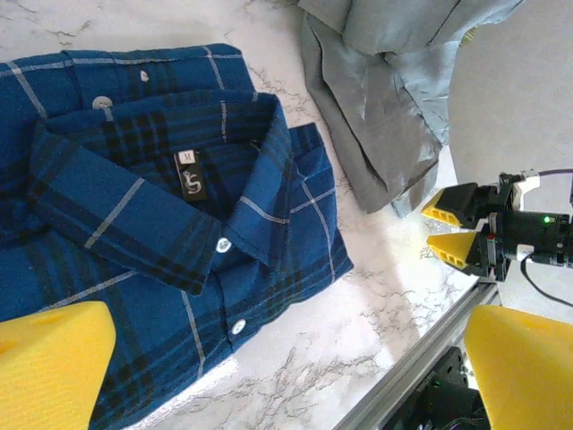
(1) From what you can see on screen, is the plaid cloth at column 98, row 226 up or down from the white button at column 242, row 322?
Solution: up
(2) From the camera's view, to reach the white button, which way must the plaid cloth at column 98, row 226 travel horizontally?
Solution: right
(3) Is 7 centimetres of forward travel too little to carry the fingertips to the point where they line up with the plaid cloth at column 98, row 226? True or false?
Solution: true
